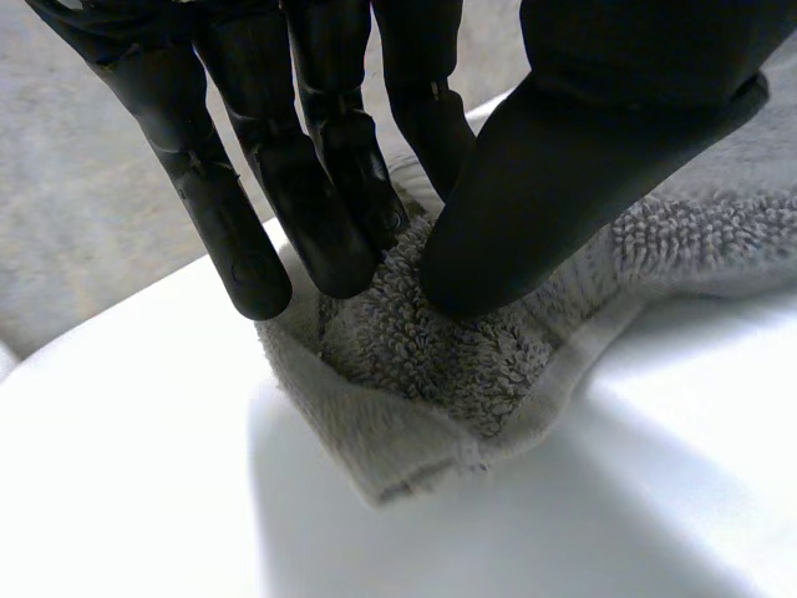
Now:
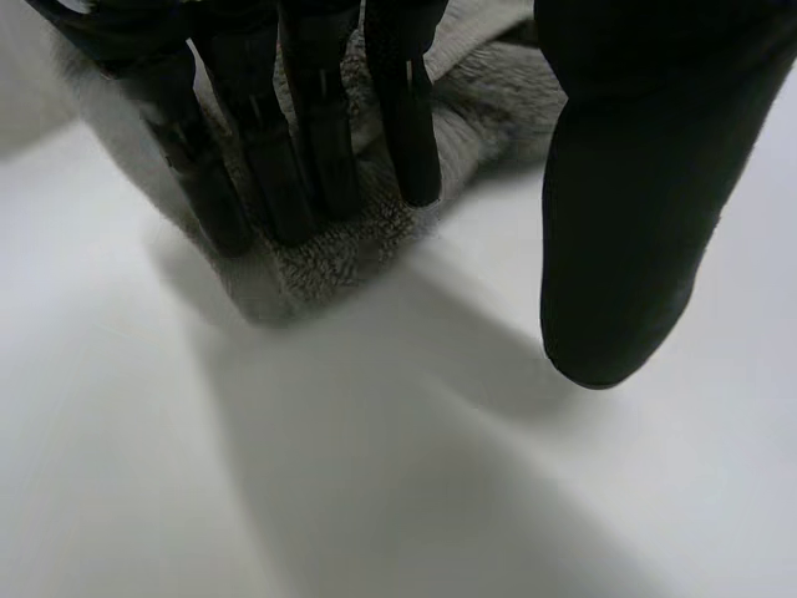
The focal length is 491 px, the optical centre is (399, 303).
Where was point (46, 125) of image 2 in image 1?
[197, 248]
